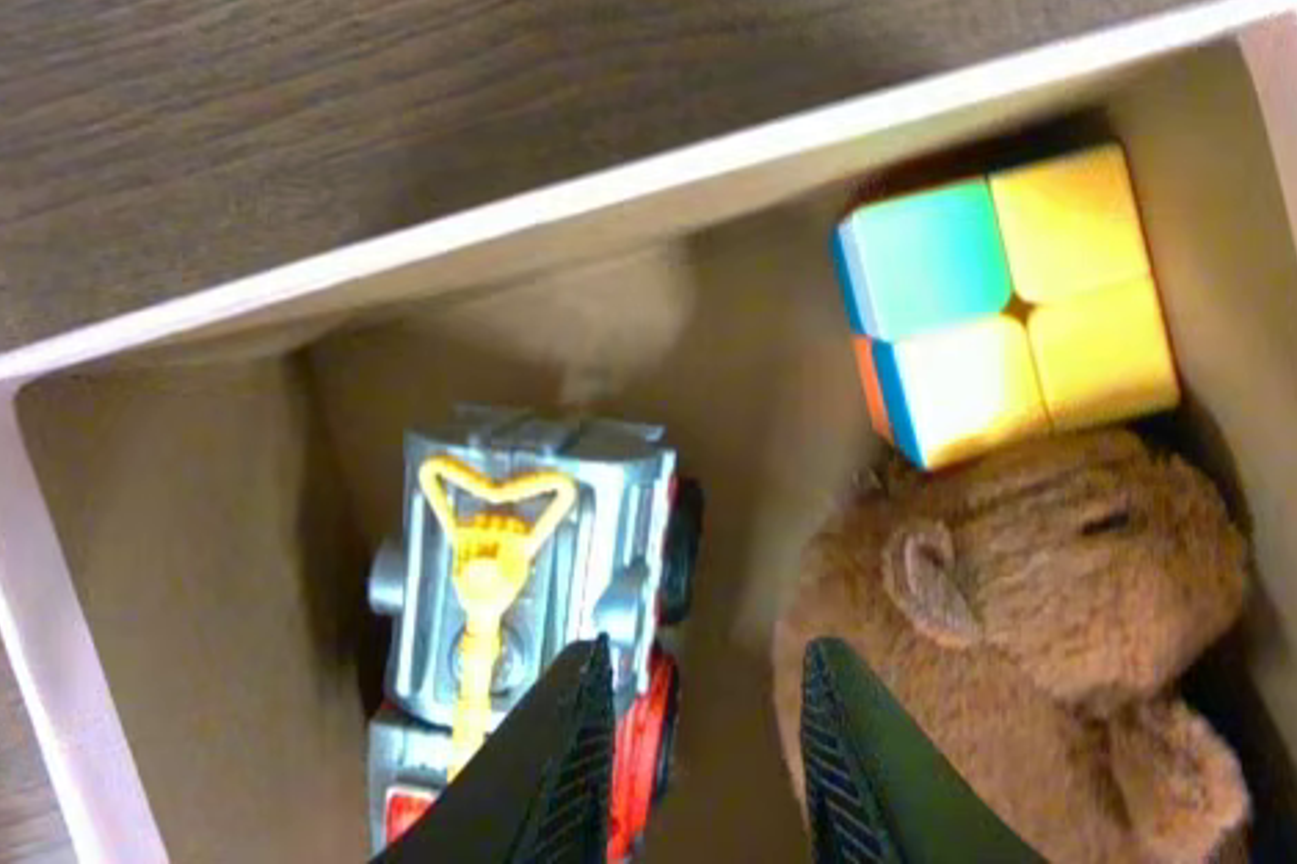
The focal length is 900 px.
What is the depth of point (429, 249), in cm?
12.0
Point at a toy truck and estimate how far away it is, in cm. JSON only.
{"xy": [536, 561], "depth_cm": 14.4}
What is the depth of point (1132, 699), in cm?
14.4
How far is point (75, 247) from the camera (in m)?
0.222
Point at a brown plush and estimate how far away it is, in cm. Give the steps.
Pixel: (1027, 578)
Opposite edges: (773, 654), (1206, 645)
Size in the image = √((1206 - 773)² + (654 - 645)²) = 433 px
True size ≈ 7.3 cm
Distance = focal length · true size / size in the image = 900 · 7.3 / 433 = 15.2 cm
